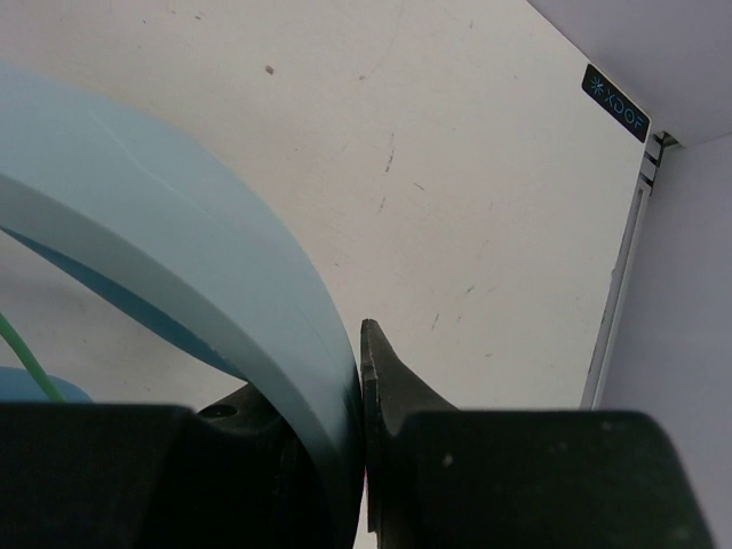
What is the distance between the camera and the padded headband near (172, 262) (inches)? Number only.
2.3
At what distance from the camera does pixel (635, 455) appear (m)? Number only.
0.032
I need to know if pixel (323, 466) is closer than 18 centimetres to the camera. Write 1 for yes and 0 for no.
1
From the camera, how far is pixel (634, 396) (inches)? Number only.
18.2
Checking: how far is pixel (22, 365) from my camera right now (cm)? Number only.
25.2
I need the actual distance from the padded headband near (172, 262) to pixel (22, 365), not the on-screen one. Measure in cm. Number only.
26.3
